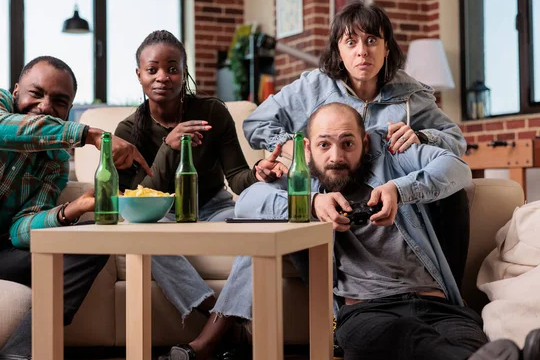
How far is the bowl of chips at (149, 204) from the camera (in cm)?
168.3
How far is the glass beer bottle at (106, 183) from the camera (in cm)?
170.1
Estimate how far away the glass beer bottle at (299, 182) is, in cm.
169.2
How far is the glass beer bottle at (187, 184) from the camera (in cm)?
173.5
